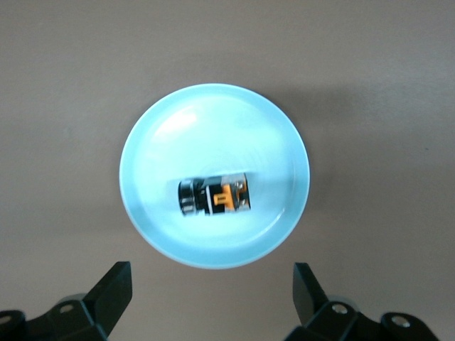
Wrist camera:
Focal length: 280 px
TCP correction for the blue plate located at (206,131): left by 1 cm / up by 9 cm
